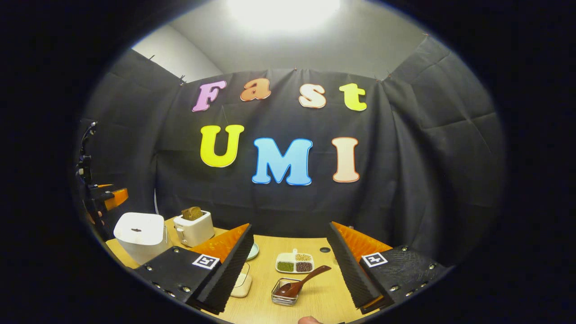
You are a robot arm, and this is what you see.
Is pixel [339, 80] more in the foreground than pixel [373, 220]? Reply YES or NO. NO.
Let me know the depth of pixel [343, 81]. 87.0 cm.
Depth of pixel [328, 139] from the viewer? 84.2 cm.
what is distance of pixel [257, 158] to the camera 86.6 cm.
quick q: pixel [396, 84] under 30 cm from the cam? Reply YES or NO. NO.
If you measured straight from pixel [339, 80] to pixel [328, 139] with a ruler, what would you get? 55.8 cm.
In this picture, how far from the camera is pixel [195, 180]? 85.5 cm.
